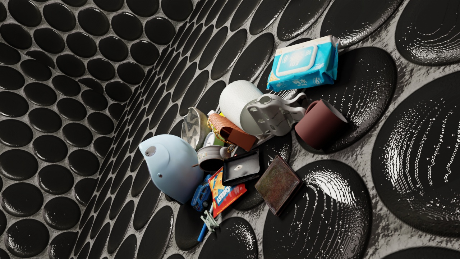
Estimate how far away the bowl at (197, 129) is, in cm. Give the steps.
Edges: (203, 112), (187, 141)
Actual size ≈ 12.4 cm
Size in the image = √((203 − 187)² + (141 − 112)²) = 33 px
Focal length ≈ 330 px
Depth = focal length × actual size / size in the image = 330 × 12.4 / 33 = 124.0 cm
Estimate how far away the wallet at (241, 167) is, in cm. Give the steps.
Edges: (222, 174), (260, 161)
Actual size ≈ 10.8 cm
Size in the image = √((260 − 222)² + (174 − 161)²) = 40 px
Depth = focal length × actual size / size in the image = 330 × 10.8 / 40 = 89.1 cm
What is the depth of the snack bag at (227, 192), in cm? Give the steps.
Edges: (212, 215), (245, 187)
Actual size ≈ 12.2 cm
Size in the image = √((245 − 212)² + (215 − 187)²) = 43 px
Depth = focal length × actual size / size in the image = 330 × 12.2 / 43 = 93.6 cm
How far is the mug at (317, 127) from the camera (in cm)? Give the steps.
Edges: (303, 140), (335, 108)
Actual size ≈ 9.9 cm
Size in the image = √((335 − 303)² + (140 − 108)²) = 45 px
Depth = focal length × actual size / size in the image = 330 × 9.9 / 45 = 72.6 cm
